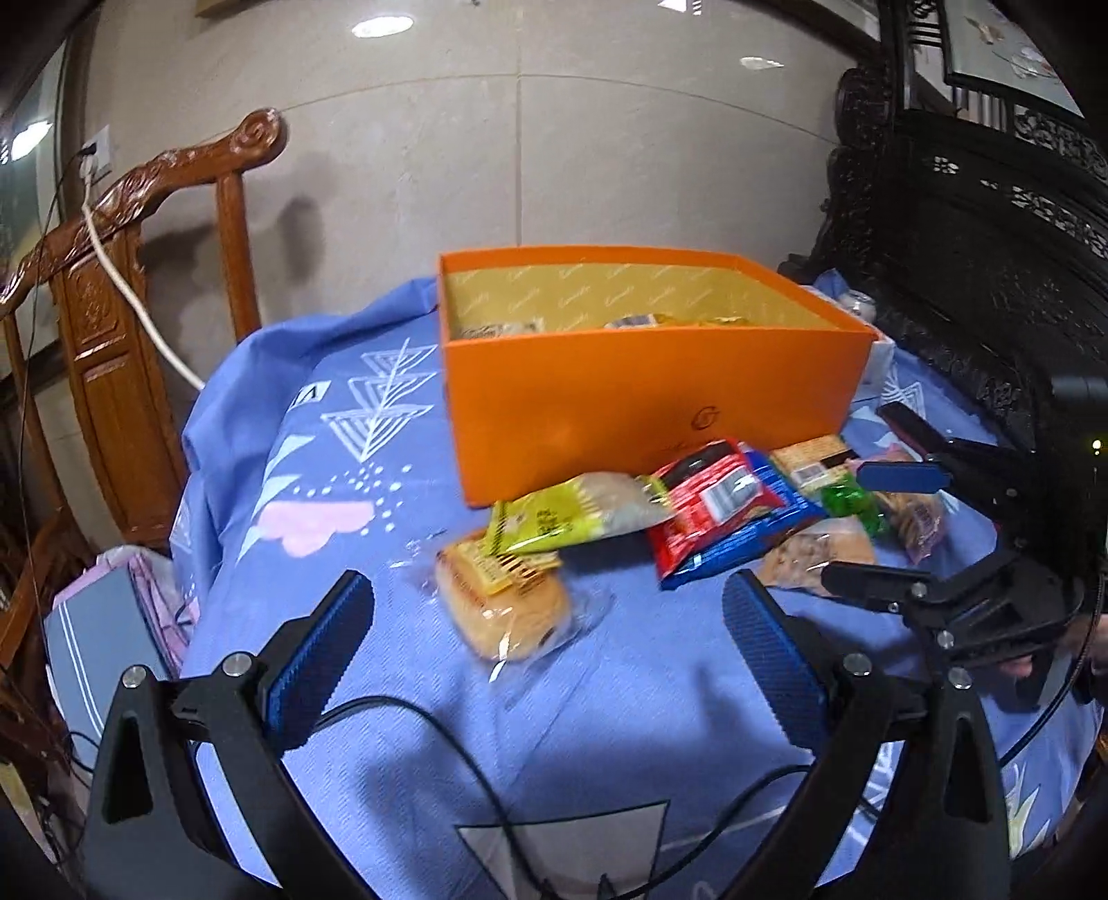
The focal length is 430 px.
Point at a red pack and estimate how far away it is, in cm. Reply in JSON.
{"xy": [714, 499], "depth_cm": 21.3}
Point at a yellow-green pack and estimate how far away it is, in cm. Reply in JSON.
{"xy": [575, 516], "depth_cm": 20.4}
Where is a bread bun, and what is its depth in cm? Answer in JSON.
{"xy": [503, 599], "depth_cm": 18.1}
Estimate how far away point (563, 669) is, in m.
0.191
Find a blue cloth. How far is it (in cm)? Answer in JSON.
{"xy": [388, 499], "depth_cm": 27.7}
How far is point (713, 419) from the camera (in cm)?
26.9
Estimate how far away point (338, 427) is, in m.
0.341
